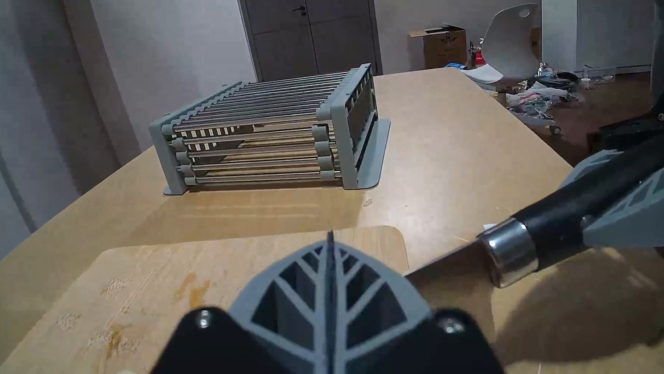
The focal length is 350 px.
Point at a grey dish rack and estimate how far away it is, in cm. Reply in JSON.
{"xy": [316, 129], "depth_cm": 34.2}
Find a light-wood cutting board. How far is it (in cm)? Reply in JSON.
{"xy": [99, 340], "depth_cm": 19.1}
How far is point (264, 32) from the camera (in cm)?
419.4
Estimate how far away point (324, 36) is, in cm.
414.4
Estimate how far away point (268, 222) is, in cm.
32.7
